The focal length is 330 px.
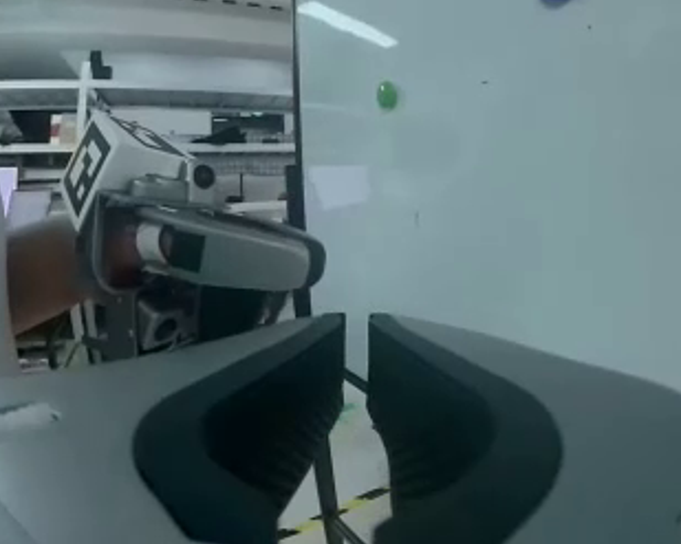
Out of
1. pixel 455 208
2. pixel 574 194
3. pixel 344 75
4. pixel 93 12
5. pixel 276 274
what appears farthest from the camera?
pixel 93 12

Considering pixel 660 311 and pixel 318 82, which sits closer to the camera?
pixel 660 311

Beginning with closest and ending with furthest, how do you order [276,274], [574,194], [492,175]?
[276,274] → [574,194] → [492,175]

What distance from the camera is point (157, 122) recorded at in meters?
2.83

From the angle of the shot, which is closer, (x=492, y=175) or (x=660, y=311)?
(x=660, y=311)

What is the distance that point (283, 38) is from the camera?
99.22 inches

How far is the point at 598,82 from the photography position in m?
0.16

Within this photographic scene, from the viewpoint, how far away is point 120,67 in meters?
3.16

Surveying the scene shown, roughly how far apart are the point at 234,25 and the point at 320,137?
2794 millimetres

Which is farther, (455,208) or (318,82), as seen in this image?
(318,82)

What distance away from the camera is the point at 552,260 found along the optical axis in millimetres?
229

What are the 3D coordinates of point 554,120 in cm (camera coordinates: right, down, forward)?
(15.7, -10.1, 19.6)

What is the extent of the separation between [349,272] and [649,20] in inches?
16.47

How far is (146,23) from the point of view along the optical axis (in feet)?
6.58

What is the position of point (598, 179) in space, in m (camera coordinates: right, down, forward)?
(0.175, -0.052, 0.184)

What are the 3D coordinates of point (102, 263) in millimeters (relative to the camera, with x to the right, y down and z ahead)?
(-139, 3, 180)

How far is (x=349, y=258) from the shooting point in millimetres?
459

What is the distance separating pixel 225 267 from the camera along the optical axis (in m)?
0.17

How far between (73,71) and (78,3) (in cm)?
83.6

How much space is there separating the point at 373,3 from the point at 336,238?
0.32m

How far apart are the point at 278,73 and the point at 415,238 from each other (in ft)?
12.98

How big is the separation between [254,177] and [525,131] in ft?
11.01

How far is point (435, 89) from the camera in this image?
10.86 inches
